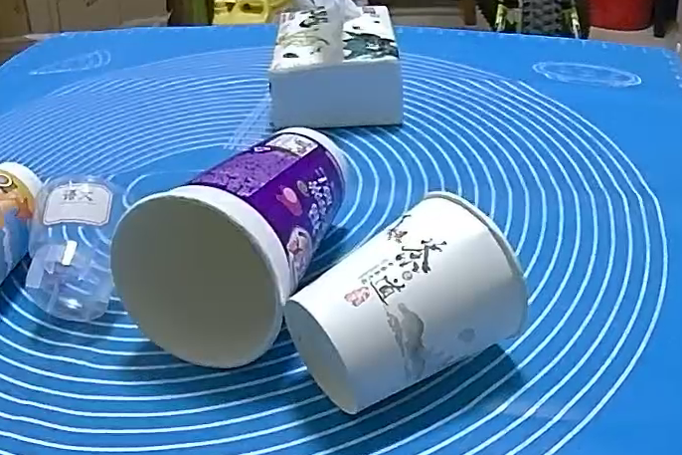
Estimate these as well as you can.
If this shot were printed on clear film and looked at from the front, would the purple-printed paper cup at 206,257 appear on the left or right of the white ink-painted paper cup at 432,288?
Left.

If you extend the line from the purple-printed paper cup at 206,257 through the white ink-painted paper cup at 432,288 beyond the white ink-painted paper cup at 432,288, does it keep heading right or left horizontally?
Right.

